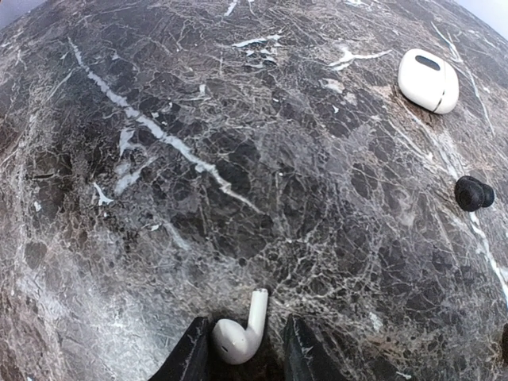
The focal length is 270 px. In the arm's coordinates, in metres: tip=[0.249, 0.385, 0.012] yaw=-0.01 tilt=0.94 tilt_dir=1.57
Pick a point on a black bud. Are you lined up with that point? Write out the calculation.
Black bud: pixel (474, 193)
Where the gripper would land if lowered vertically: (247, 329)
Error right in the picture ≈ 0.116 m
Error up in the picture ≈ 0.051 m
Picture right, in the arm's axes = (cos(yaw), sin(yaw)) = (cos(-0.01), sin(-0.01)) = (1.000, -0.010)
Picture up, in the arm's axes = (-sin(yaw), cos(yaw)) = (0.010, 1.000)
Move = error right · picture right + error up · picture up = 0.116 · (1.000, -0.010) + 0.051 · (0.010, 1.000) = (0.117, 0.050) m
Target = tip + move = (0.249, 0.385) + (0.117, 0.050) = (0.366, 0.435) m
Length of the move = √(0.117² + 0.050²) = 0.127 m
Lined up (within 0.02 m)? 0.127 ≥ 0.02, so no
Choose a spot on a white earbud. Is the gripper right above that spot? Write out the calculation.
White earbud: pixel (236, 337)
Where the gripper would land if lowered vertically: (247, 329)
Error right in the picture ≈ -0.005 m
Error up in the picture ≈ -0.003 m
Picture right, in the arm's axes = (cos(yaw), sin(yaw)) = (cos(-0.01), sin(-0.01)) = (1.000, -0.010)
Picture up, in the arm's axes = (-sin(yaw), cos(yaw)) = (0.010, 1.000)
Move = error right · picture right + error up · picture up = -0.005 · (1.000, -0.010) + (-0.003) · (0.010, 1.000) = (-0.005, -0.003) m
Target = tip + move = (0.249, 0.385) + (-0.005, -0.003) = (0.244, 0.382) m
Length of the move = √((-0.005)² + (-0.003)²) = 0.006 m
Lined up (within 0.02 m)? 0.006 < 0.02, so yes
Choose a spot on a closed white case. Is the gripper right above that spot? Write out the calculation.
Closed white case: pixel (429, 79)
Where the gripper would land if lowered vertically: (247, 329)
Error right in the picture ≈ 0.113 m
Error up in the picture ≈ 0.126 m
Picture right, in the arm's axes = (cos(yaw), sin(yaw)) = (cos(-0.01), sin(-0.01)) = (1.000, -0.010)
Picture up, in the arm's axes = (-sin(yaw), cos(yaw)) = (0.010, 1.000)
Move = error right · picture right + error up · picture up = 0.113 · (1.000, -0.010) + 0.126 · (0.010, 1.000) = (0.114, 0.125) m
Target = tip + move = (0.249, 0.385) + (0.114, 0.125) = (0.363, 0.510) m
Length of the move = √(0.114² + 0.125²) = 0.169 m
Lined up (within 0.02 m)? 0.169 ≥ 0.02, so no
